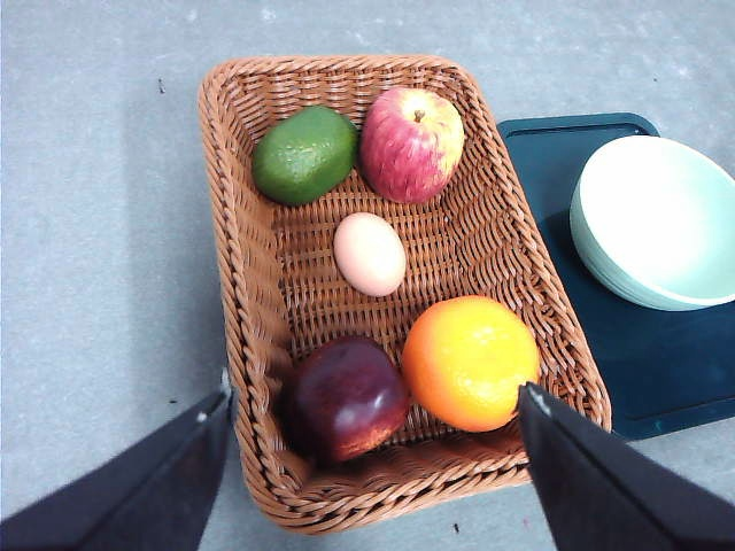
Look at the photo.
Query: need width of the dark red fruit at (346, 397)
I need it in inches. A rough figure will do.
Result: My estimate is 3 in.
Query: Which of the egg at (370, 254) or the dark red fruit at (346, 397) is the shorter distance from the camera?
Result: The dark red fruit is closest.
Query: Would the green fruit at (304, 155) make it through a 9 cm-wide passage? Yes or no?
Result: yes
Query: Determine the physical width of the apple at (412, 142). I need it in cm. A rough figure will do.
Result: I'd put it at 7 cm.
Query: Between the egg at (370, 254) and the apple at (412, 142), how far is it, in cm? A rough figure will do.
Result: approx 8 cm
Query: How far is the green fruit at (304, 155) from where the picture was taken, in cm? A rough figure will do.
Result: Roughly 34 cm.
